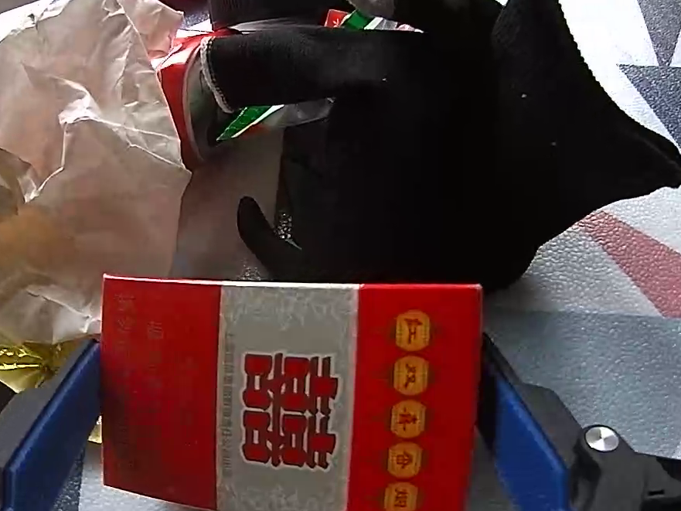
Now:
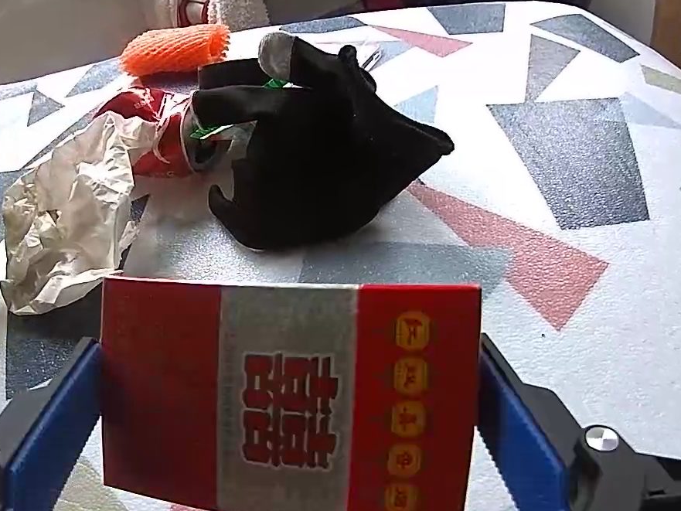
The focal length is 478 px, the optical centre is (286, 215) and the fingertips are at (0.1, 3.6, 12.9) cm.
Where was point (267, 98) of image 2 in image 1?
[356, 52]
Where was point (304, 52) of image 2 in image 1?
out of view
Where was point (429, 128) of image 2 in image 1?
[651, 134]
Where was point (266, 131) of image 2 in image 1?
[350, 119]
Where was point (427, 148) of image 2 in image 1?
[649, 169]
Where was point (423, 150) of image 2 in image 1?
[643, 172]
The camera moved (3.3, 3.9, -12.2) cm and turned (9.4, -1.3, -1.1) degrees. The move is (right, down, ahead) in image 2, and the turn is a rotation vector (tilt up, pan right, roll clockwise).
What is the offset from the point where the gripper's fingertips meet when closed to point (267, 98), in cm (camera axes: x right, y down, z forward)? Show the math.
Same point in image 1: (356, 52)
Lens distortion: small
With the camera's turn undone = (356, 52) rotated by (-9.4, 1.3, 1.1) degrees = (366, 137)
Disparity in x = 366 - 267 = 99 px
Pixels from centre = 366 - 286 = 80 px
Depth = (focal length * move right - pixels from centre * move ahead) / disparity = (478 * 3.3 - 80 * (-12.2)) / 99 = (1577.4 - (-976)) / 99 = 2553.4 / 99 = 25.8 cm
Right of the camera ~ -1.0 cm
Down from the camera ~ -6.5 cm
Offset = (right, down, depth) - fingertips = (-1.0, -6.5, 25.8) - (0.1, 3.6, 12.9) = (-1.1, -10.1, 12.9) cm
Between the fingers? no
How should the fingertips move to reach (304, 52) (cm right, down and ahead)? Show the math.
Same point in image 1: out of view, so can't triangulate
Depth by eye ~ 25.4 cm
Right of the camera ~ 1.0 cm
Down from the camera ~ -9.0 cm
Offset = (right, down, depth) - fingertips = (1.0, -9.0, 25.4) - (0.1, 3.6, 12.9) = (0.9, -12.6, 12.5) cm
Between the fingers? no
